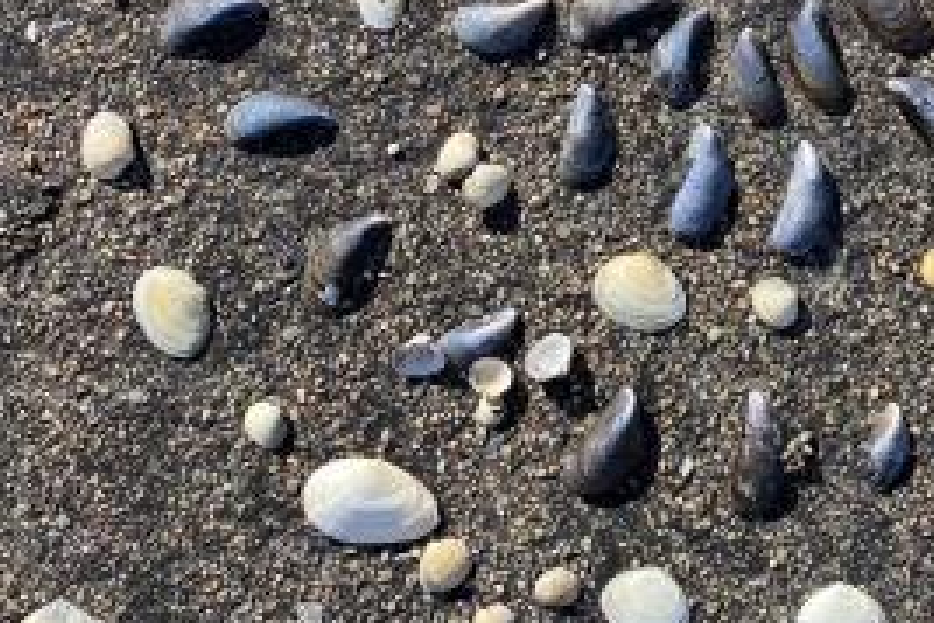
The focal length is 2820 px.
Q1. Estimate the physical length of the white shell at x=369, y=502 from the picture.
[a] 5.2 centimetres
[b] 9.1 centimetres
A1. [a]

